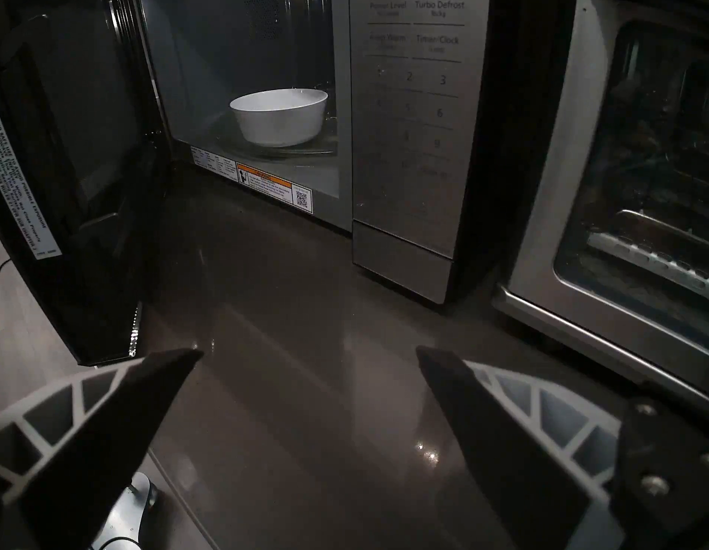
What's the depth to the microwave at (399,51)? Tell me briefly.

19.2 cm from the camera.

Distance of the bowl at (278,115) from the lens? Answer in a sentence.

It's about 37.3 cm away.

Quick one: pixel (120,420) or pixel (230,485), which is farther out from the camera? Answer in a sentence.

Pixel (230,485), it's more distant.

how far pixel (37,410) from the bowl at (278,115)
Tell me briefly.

roughly 37.2 cm

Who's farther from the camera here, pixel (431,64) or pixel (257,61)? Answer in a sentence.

Pixel (257,61), it's more distant.

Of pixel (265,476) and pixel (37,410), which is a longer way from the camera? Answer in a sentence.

The farther one is pixel (265,476).

